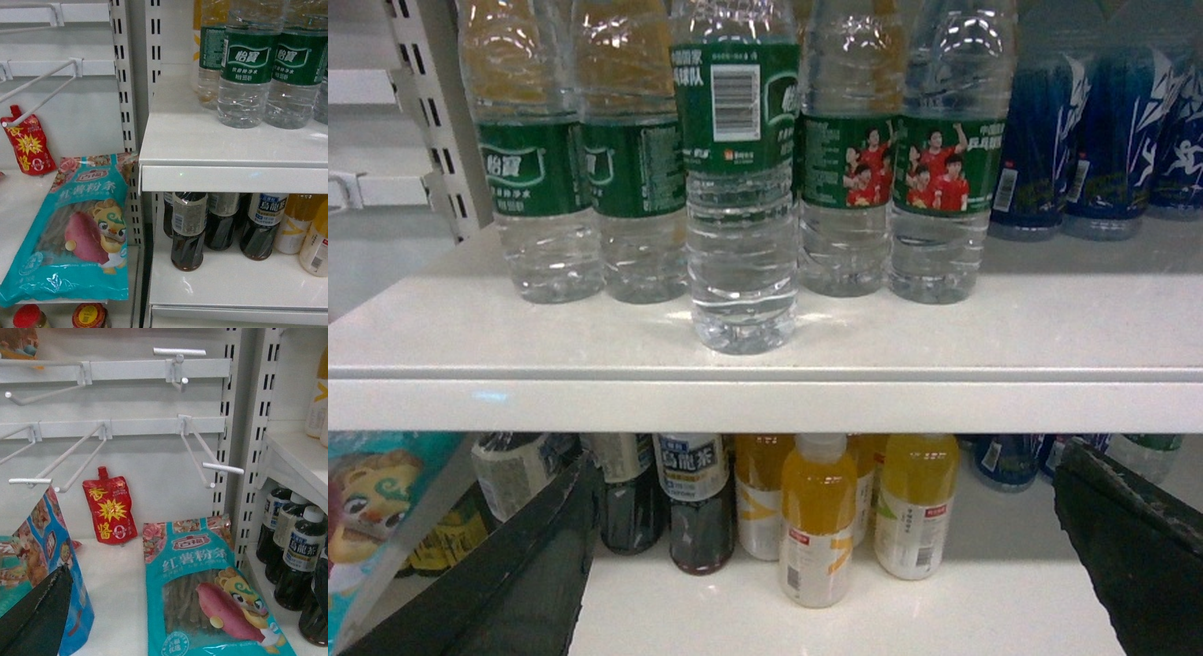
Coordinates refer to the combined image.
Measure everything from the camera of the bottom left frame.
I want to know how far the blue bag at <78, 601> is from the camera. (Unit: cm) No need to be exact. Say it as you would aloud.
Forty-four centimetres
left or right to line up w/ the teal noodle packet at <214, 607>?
Right
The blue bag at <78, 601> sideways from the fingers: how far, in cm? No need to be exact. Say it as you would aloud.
Left fourteen centimetres
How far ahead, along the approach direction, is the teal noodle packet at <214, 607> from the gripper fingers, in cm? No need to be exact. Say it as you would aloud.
Twenty-three centimetres
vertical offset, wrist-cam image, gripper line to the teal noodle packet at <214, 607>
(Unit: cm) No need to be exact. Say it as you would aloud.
Down twenty-eight centimetres
